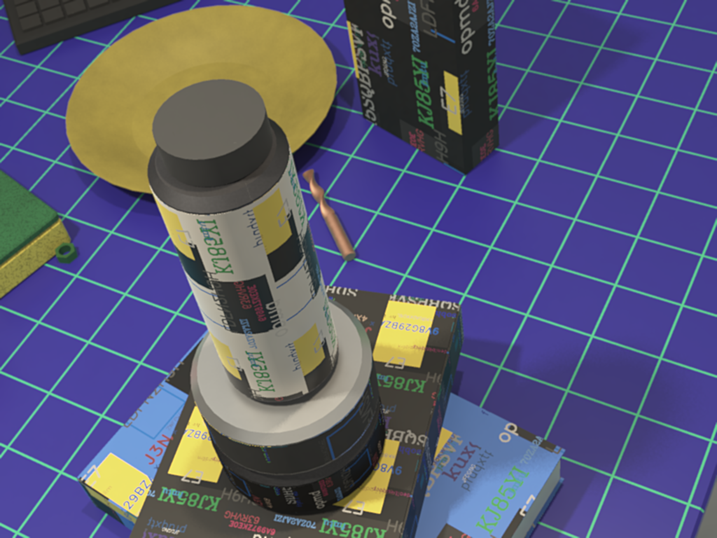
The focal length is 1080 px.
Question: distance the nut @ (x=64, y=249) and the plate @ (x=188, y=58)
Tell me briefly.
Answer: The distance from the nut @ (x=64, y=249) to the plate @ (x=188, y=58) is 19.7 cm.

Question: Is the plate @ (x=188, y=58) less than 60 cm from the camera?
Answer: No.

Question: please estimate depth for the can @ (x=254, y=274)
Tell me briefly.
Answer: Measured from the camera, the can @ (x=254, y=274) is 40.6 cm away.

